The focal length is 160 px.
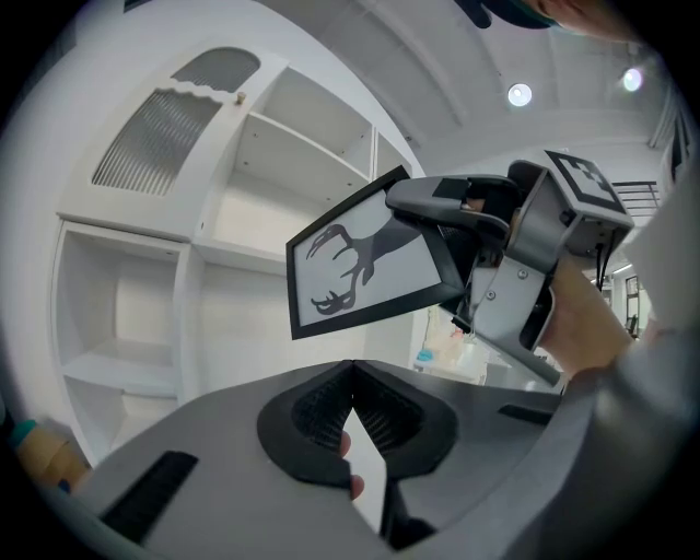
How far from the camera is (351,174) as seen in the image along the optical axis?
466 millimetres

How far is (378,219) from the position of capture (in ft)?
0.554

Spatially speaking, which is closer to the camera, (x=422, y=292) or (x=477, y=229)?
(x=477, y=229)

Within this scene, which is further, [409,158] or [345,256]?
[409,158]

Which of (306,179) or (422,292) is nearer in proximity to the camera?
(422,292)

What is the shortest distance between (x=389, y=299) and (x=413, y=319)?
1.855 feet

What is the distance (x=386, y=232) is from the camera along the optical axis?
0.160m

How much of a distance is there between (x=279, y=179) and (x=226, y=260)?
1.119ft

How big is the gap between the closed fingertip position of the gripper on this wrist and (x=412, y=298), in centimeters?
6.2

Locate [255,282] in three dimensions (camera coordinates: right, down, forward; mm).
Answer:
(-302, 11, 483)

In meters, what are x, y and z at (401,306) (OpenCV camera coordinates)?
(0.044, 0.024, 0.137)

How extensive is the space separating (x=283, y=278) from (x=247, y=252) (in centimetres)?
28.8

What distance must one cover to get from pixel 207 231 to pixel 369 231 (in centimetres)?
39.0

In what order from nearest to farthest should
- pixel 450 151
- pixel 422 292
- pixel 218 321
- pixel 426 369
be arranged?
1. pixel 422 292
2. pixel 218 321
3. pixel 426 369
4. pixel 450 151

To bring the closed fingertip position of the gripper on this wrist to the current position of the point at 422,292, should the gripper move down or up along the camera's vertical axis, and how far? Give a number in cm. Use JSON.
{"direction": "up", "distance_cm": 4.2}

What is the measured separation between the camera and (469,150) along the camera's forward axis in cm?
324.0

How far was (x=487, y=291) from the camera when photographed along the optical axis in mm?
78

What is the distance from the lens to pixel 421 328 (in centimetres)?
125.6

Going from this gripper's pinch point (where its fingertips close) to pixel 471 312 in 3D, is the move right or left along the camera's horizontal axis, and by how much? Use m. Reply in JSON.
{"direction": "right", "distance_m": 0.063}

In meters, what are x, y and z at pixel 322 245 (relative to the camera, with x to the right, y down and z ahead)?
(-0.038, -0.046, 0.219)

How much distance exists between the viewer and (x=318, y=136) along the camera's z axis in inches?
23.30

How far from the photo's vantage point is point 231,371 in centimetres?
41.1

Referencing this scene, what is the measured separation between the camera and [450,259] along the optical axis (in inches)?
4.64

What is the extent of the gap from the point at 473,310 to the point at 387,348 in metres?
0.696

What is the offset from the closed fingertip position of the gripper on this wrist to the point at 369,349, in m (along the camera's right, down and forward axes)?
(0.085, 0.296, 0.670)

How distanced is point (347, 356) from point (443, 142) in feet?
18.820

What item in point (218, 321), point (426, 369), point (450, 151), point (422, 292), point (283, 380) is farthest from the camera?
point (450, 151)
